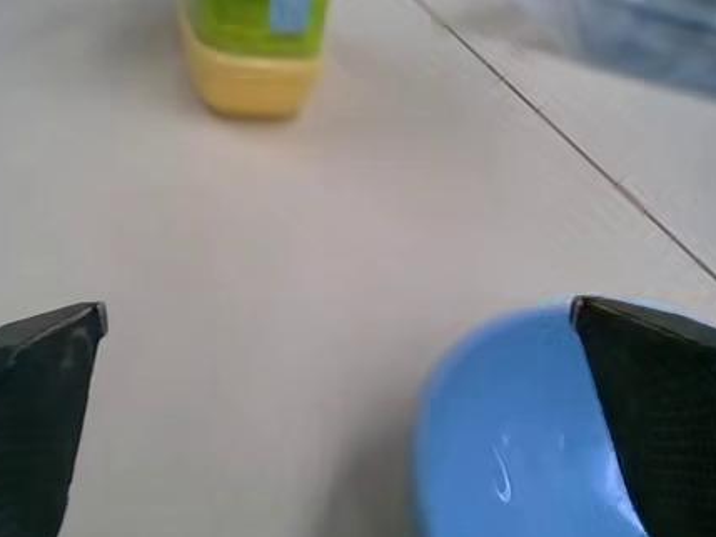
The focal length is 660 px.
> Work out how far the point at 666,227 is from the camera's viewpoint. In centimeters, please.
About 33 centimeters.
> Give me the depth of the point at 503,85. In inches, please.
About 16 inches.
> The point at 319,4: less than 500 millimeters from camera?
Yes.
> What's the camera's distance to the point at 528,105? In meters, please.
About 0.39 meters.
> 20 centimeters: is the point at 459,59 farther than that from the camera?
Yes.
